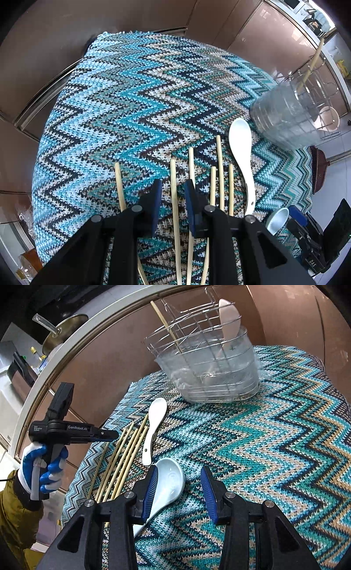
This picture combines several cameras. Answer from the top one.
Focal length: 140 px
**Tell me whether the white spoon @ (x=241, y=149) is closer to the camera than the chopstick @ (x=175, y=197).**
no

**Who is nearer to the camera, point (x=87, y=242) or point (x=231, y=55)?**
point (x=87, y=242)

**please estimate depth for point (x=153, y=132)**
about 148 millimeters

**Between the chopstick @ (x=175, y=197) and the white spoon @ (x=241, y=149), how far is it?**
about 104 millimeters

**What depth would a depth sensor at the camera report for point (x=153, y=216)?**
about 76 millimeters

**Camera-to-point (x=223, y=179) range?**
about 148 millimeters

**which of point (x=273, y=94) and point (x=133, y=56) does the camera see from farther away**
point (x=133, y=56)

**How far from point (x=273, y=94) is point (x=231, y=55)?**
about 156 millimeters

